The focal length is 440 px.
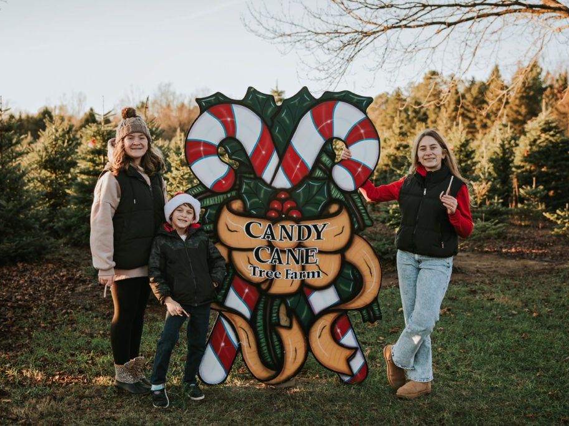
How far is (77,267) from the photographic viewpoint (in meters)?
8.82

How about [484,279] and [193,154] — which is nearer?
[193,154]

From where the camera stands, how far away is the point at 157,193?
3304mm

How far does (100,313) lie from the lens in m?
5.89

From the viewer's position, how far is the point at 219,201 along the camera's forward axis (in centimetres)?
360

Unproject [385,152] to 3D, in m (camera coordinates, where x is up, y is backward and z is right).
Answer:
(2.96, -21.35, 4.91)

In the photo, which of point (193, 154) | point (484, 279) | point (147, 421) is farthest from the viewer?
point (484, 279)

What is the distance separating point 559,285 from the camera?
23.7ft

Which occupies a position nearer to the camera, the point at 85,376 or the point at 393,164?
the point at 85,376

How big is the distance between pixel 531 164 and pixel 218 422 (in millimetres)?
16135

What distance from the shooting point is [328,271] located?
3.67 meters

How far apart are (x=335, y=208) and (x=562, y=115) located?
1495 inches

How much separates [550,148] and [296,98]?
1497 centimetres

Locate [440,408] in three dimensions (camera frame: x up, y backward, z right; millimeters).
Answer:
(-1434, -3200, 1138)

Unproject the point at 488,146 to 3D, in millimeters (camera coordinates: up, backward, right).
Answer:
(2750, -18162, 8479)

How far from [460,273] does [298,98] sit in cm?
620

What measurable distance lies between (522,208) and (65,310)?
13.0 m

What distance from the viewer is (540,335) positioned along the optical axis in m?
4.91

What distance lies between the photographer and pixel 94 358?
14.0 ft

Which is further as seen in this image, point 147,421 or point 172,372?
point 172,372

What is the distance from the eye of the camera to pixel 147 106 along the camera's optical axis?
841 centimetres

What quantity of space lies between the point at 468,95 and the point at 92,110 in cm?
3058

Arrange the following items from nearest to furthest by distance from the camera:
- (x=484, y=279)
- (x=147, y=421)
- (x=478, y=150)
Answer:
1. (x=147, y=421)
2. (x=484, y=279)
3. (x=478, y=150)
